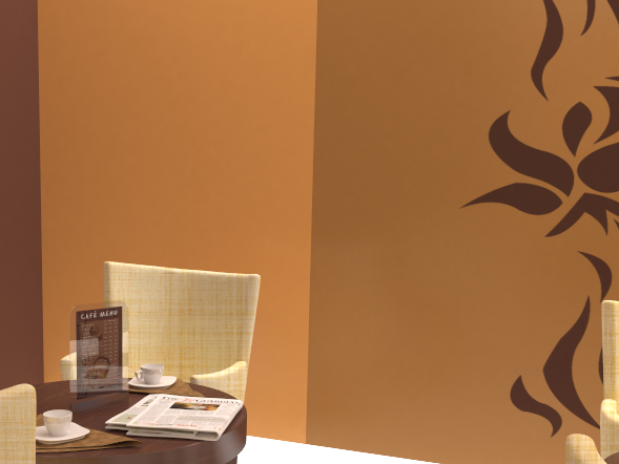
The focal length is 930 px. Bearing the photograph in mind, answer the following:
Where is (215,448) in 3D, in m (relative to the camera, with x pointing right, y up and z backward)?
(-0.27, -0.62, -2.66)

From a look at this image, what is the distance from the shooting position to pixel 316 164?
14.2ft

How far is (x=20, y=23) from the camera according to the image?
4.72m

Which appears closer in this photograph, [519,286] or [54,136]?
[519,286]

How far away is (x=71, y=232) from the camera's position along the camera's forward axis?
15.9ft

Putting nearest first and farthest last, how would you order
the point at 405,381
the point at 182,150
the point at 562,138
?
1. the point at 562,138
2. the point at 405,381
3. the point at 182,150

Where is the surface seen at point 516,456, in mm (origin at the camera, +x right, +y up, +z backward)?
(919, -995, -4053)

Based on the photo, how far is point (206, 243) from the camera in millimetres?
4566

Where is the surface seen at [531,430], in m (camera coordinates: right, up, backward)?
(0.98, -0.88, -4.02)

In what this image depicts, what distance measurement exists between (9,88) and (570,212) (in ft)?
8.99

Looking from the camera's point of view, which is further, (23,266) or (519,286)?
(23,266)

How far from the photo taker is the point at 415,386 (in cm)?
421

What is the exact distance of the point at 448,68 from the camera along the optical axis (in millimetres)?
4056

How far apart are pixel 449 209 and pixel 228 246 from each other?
110 centimetres

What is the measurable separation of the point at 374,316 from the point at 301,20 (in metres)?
1.39

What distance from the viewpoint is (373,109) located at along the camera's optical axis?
420 cm

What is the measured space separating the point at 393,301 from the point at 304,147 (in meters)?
0.82

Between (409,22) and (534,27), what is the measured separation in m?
0.54

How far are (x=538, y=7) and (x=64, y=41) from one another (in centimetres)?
235

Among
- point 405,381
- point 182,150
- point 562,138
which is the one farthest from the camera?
point 182,150

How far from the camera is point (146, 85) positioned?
463cm

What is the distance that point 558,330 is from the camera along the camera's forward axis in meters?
3.95

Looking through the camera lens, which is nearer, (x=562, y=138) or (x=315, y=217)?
(x=562, y=138)
